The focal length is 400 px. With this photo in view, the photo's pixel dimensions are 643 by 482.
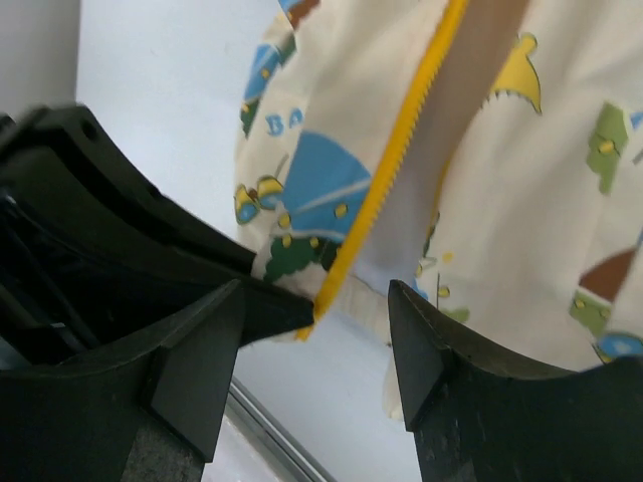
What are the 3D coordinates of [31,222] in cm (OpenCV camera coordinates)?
(-8.0, -0.4, 10.5)

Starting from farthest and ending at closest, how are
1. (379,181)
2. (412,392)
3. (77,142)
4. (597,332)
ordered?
(597,332) → (379,181) → (77,142) → (412,392)

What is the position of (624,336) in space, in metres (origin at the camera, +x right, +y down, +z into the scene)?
(0.133, 0.045, 0.176)

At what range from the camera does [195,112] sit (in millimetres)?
361

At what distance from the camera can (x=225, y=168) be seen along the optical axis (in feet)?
1.129

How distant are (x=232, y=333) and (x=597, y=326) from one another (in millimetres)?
167

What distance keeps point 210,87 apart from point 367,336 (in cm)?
25.0

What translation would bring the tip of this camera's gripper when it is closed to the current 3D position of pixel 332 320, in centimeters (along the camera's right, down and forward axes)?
(0.7, 4.1, 13.9)

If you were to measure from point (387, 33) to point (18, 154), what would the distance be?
13.8 cm

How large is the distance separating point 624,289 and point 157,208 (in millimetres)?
203

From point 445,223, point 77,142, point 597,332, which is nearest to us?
point 77,142

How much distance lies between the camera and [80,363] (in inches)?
2.79

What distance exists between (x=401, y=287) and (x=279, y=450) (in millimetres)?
280

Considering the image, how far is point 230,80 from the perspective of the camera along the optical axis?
0.328 metres

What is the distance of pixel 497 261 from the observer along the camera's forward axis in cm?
20.6

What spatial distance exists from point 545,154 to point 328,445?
0.256m

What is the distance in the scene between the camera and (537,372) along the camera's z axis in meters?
0.065

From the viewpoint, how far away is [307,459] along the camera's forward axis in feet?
1.058

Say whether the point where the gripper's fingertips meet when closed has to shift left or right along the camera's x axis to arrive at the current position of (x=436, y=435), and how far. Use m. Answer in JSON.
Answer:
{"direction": "right", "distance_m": 0.028}

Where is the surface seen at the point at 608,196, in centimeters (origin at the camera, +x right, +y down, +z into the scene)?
(12.7, -1.9, 17.8)

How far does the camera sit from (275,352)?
0.330 meters

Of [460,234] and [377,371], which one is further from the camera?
[377,371]

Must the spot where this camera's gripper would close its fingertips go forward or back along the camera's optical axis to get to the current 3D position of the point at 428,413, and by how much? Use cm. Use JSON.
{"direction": "back", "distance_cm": 6.2}

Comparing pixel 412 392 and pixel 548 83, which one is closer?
pixel 412 392

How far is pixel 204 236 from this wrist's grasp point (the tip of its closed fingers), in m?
0.051

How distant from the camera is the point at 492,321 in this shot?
0.211m
